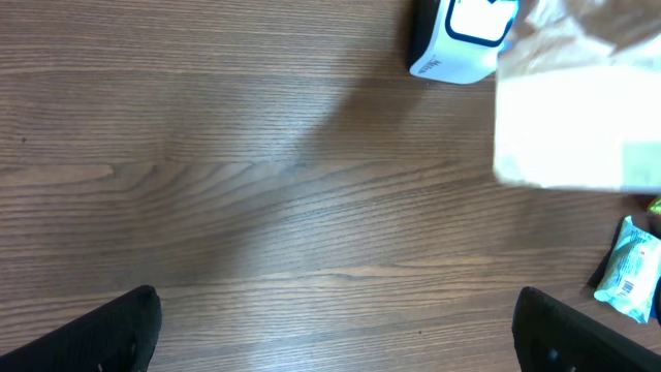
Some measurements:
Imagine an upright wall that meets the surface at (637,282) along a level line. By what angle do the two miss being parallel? 74 deg
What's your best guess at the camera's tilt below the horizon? 76 deg
